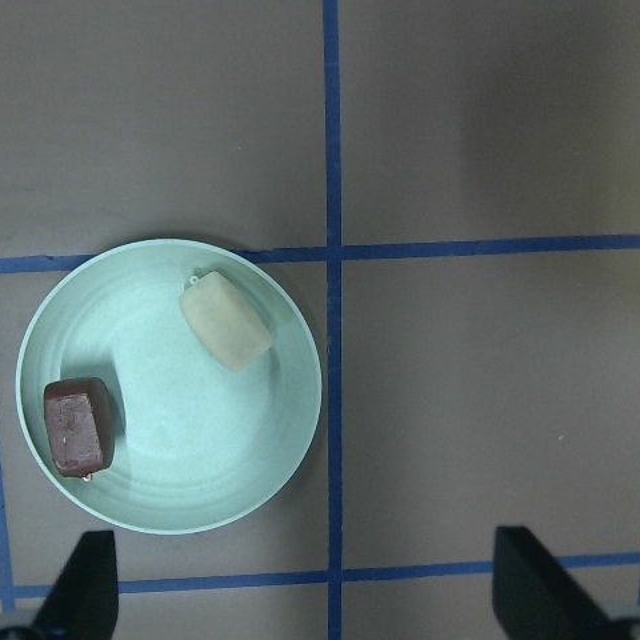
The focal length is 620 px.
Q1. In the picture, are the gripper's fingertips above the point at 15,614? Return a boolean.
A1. true

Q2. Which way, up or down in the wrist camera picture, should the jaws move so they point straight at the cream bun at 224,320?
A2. up

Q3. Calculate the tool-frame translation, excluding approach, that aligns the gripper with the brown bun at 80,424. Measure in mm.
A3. left 122 millimetres and down 32 millimetres

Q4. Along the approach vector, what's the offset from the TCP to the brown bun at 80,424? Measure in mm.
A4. about 225 millimetres

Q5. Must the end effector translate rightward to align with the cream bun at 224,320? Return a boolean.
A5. false

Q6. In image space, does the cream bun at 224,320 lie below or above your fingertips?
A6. above

